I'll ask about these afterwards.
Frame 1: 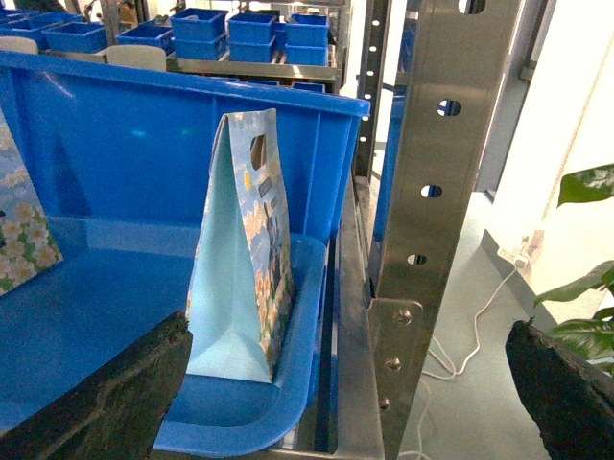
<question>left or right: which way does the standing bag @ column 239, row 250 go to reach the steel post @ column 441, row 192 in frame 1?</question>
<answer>right</answer>
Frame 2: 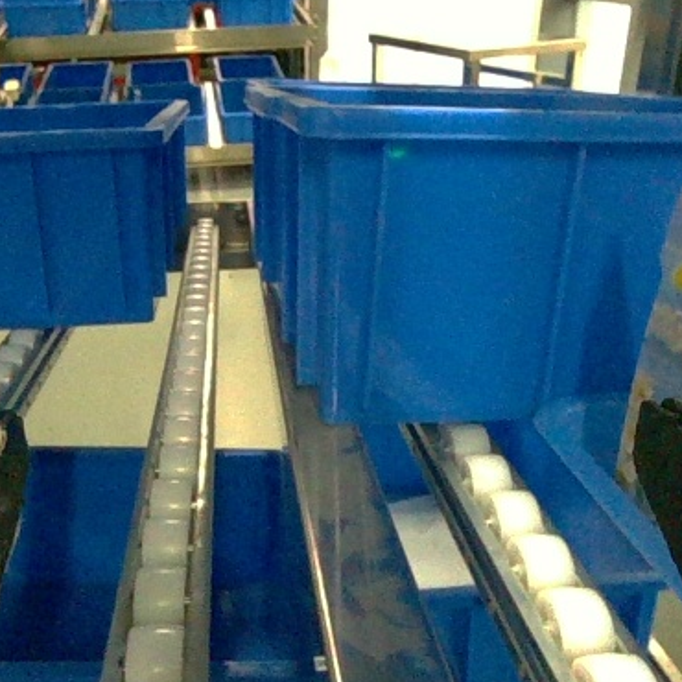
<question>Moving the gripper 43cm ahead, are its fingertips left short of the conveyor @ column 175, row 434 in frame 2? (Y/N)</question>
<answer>N</answer>
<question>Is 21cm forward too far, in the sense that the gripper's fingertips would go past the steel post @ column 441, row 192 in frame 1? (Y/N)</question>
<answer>Y</answer>
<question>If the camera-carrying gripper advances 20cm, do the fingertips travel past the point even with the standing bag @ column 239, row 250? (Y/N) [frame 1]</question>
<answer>Y</answer>
